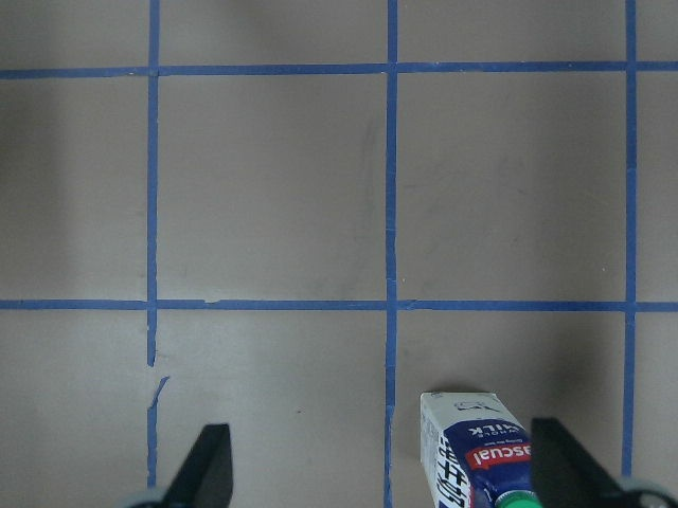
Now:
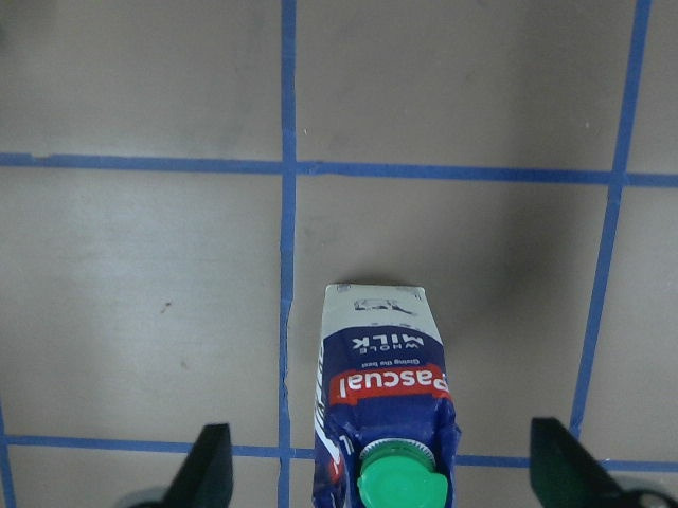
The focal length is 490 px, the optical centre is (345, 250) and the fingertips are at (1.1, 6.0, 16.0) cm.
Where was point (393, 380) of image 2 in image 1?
[509, 452]
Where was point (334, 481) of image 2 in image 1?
out of view
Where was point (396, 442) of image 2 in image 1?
[518, 492]
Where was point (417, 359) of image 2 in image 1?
[520, 439]
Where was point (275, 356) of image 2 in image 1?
[381, 452]
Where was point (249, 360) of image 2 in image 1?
[360, 456]
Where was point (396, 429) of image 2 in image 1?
[518, 483]
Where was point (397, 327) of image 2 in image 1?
[496, 420]
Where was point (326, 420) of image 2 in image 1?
[472, 481]
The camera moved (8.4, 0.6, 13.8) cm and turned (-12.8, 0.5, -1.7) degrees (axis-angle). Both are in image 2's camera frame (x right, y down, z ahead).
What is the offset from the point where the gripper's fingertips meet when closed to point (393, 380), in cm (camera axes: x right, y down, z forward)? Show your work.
Same point in image 1: (509, 452)
Lens distortion: small
Corrected for the turn = (509, 452) rotated by (12.8, -0.5, 1.7) degrees = (490, 337)
Disparity in x = 490 - 393 = 97 px
Pixels from centre = 490 - 345 = 145 px
Depth = (focal length * move right - pixels from centre * move ahead) / disparity = (490 * 8.4 - 145 * 13.8) / 97 = (4116 - 2001) / 97 = 2115 / 97 = 21.8 cm
Right of the camera = (x - centre x) * depth / focal length = (393 - 345) * 21.8 / 490 = 2.1 cm
Down from the camera = (y - centre y) * depth / focal length = (380 - 250) * 21.8 / 490 = 5.8 cm
Offset = (right, down, depth) - fingertips = (2.1, 5.8, 21.8) - (1.1, 6.0, 16.0) = (1.0, -0.2, 5.8) cm
Would closing now pinch that exact spot? no
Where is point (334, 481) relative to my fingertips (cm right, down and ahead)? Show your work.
Same point in image 1: out of view, so can't triangulate
Estimated depth ≈ 20.8 cm
Right of the camera = (x - centre x) * depth / focal length = (334 - 345) * 20.8 / 490 = -0.5 cm
Down from the camera = (y - centre y) * depth / focal length = (481 - 250) * 20.8 / 490 = 9.8 cm
Offset = (right, down, depth) - fingertips = (-0.5, 9.8, 20.8) - (1.1, 6.0, 16.0) = (-1.6, 3.8, 4.8) cm
Would closing now pinch that exact spot? no
